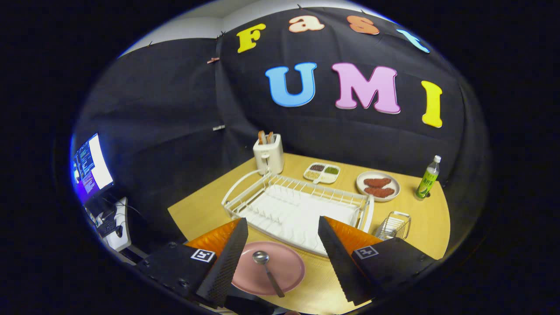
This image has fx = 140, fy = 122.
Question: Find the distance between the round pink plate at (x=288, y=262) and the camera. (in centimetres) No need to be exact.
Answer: 26 cm or so.

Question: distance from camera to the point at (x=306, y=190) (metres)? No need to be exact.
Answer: I'd say 0.54 m.

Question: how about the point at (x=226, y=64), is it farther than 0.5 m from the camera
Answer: yep

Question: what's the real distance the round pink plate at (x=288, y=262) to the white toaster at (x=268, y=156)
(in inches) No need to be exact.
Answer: Best guess: 19 in.

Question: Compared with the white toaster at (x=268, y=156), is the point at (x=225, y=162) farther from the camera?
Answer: yep

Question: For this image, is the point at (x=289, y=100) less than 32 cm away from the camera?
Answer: nope

